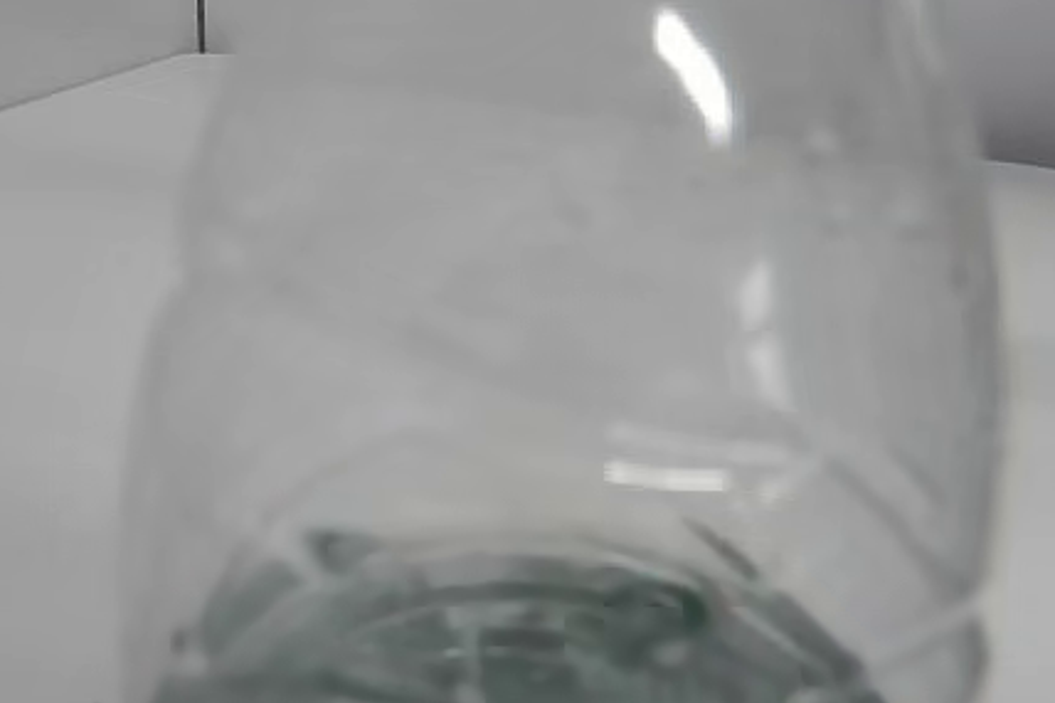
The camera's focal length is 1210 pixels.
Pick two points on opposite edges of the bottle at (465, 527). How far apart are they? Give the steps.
Real span ~ 19.9 cm
Edges: (129, 527), (989, 527)
Span in the image = 989 - 129 = 860 px
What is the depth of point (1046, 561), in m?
0.277
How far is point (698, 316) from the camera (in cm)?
39.2
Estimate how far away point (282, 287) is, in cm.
39.0
